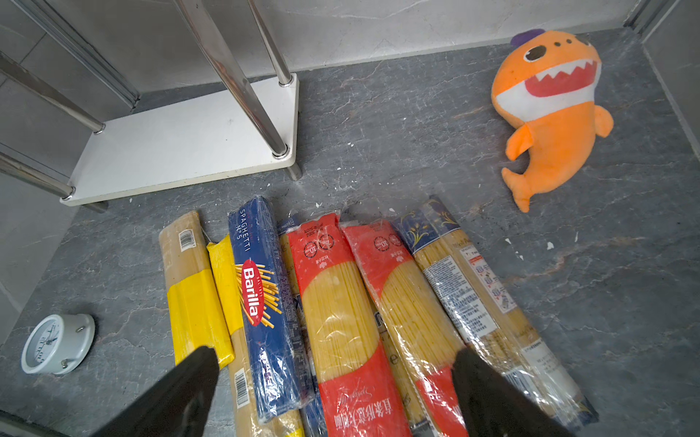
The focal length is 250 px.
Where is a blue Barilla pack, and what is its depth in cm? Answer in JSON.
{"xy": [283, 384], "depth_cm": 27.0}
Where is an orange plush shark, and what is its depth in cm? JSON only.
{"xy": [545, 81], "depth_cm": 31.7}
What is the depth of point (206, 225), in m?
0.463
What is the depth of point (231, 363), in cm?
33.5
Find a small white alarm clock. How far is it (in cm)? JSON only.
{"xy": [57, 346], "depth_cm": 37.6}
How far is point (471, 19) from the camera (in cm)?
47.4
